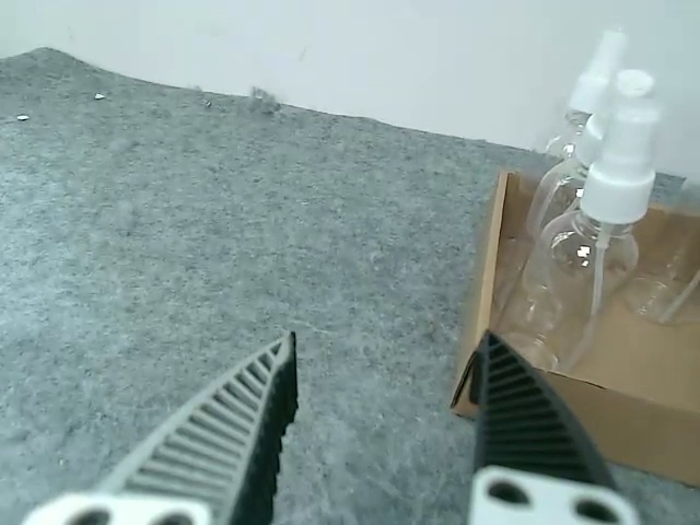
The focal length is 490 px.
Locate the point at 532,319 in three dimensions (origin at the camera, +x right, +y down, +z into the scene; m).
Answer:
(0.108, 0.032, 0.292)

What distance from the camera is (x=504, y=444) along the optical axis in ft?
0.30

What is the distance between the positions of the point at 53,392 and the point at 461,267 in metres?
0.27

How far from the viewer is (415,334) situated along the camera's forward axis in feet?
1.02

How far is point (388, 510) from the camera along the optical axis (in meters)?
0.23

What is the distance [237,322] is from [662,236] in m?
0.30

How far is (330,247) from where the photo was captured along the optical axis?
372mm

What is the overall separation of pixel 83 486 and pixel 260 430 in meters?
0.19

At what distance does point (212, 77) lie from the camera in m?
0.59

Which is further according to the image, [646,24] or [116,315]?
[646,24]

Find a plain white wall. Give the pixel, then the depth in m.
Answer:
[361, 55], 0.526 m

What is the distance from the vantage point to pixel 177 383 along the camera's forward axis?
0.27 m

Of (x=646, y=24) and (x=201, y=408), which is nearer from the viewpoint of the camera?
(x=201, y=408)

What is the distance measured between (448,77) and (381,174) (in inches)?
5.77

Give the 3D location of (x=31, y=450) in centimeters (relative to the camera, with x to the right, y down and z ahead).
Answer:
(-15.6, 9.0, 24.1)

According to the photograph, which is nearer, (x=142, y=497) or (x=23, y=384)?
(x=142, y=497)

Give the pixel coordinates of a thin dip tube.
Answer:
(595, 284)

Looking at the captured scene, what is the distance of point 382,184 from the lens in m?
0.44

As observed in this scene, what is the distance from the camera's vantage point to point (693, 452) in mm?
228
